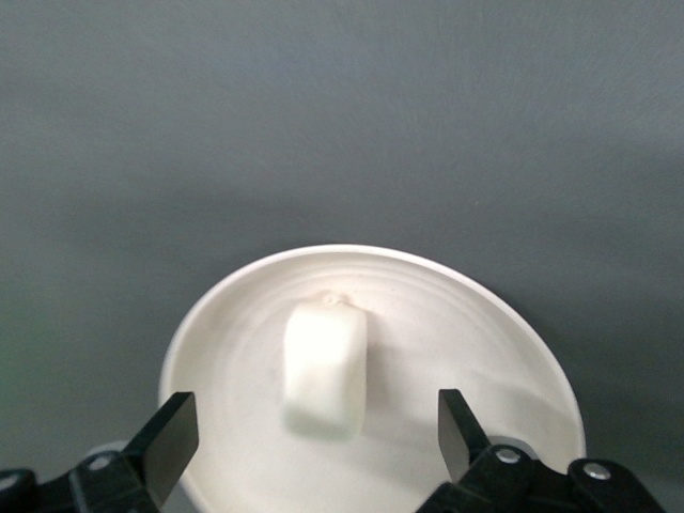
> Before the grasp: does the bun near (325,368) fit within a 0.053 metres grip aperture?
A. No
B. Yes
B
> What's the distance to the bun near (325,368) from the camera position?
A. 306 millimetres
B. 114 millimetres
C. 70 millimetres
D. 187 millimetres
D
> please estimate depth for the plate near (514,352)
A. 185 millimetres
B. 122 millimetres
A
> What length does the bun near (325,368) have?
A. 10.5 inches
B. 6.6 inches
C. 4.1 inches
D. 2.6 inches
D
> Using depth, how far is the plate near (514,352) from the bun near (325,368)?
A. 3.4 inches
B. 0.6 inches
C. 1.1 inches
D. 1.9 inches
A
